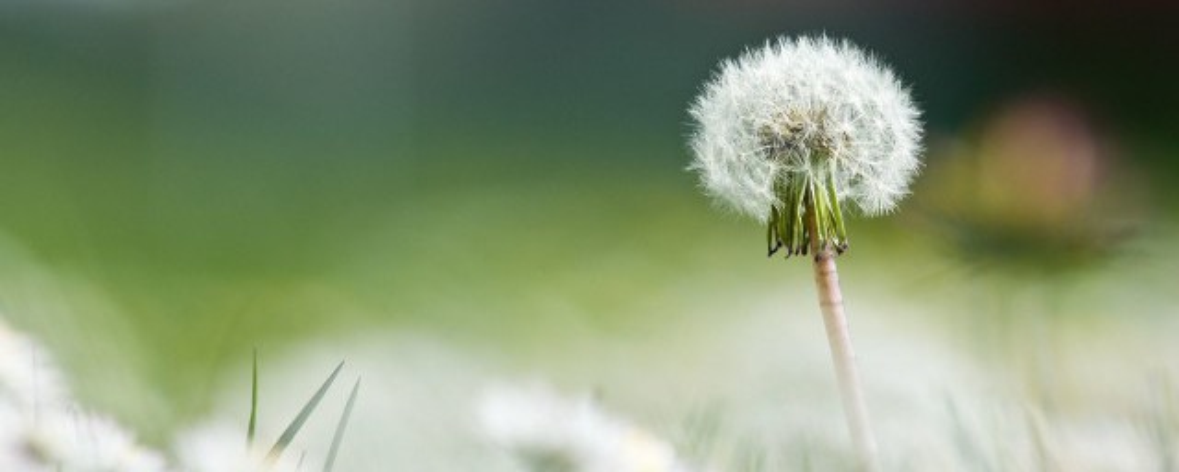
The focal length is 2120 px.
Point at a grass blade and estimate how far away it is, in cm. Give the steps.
Pixel: (301, 417)
Opposite edges: (268, 463), (343, 362)
Size in the image = sqrt((343 - 268)**2 + (463 - 362)**2) = 126 px
Physical size ~ 2.2 cm
Distance = focal length * physical size / size in the image = 2120 * 2.2 / 126 = 37.0 cm
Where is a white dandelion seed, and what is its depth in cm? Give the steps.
Pixel: (805, 137)
Opposite edges: (693, 135), (918, 141)
Size in the image = sqrt((918 - 693)**2 + (141 - 135)**2) = 225 px
Physical size ~ 4.4 cm
Distance = focal length * physical size / size in the image = 2120 * 4.4 / 225 = 41.5 cm
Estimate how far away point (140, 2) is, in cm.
59.7
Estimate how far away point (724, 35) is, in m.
0.60
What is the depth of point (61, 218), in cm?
58.0
